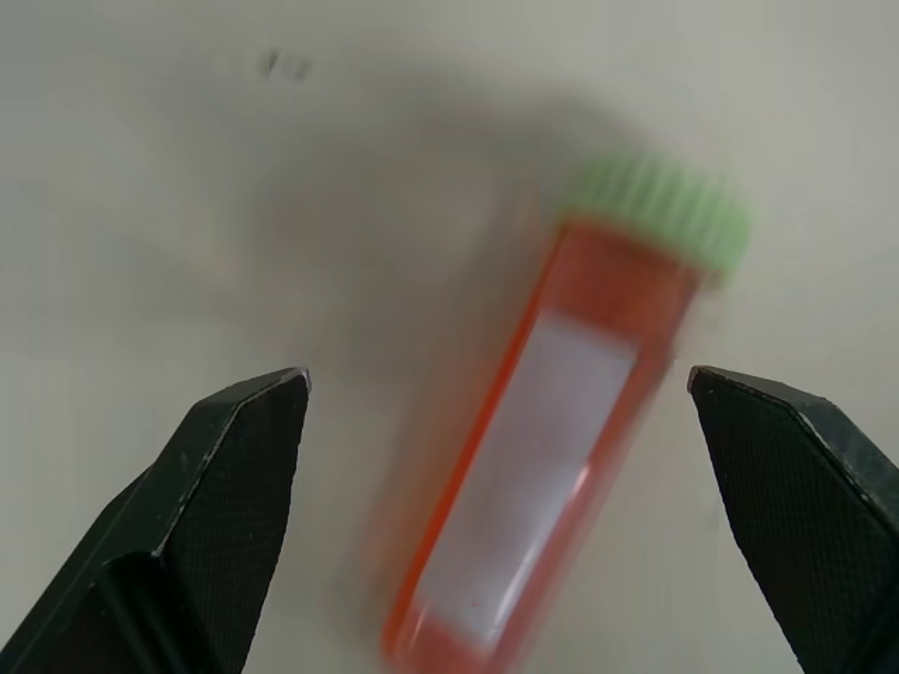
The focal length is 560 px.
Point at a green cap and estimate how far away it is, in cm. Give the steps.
Pixel: (660, 202)
Edges: (581, 172), (748, 240)
Apparent size = √((748 − 581)² + (240 − 172)²) = 180 px
Physical size ≈ 3.6 cm
Depth = focal length × physical size ÷ apparent size = 560 × 3.6 ÷ 180 = 11.2 cm
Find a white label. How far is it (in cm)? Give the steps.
Pixel: (528, 466)
Edges: (455, 628), (592, 329)
Apparent size = √((592 − 455)² + (628 − 329)²) = 329 px
Physical size ≈ 6.4 cm
Depth = focal length × physical size ÷ apparent size = 560 × 6.4 ÷ 329 = 10.9 cm
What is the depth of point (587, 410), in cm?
10.5
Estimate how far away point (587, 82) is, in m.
0.114
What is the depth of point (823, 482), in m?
0.067
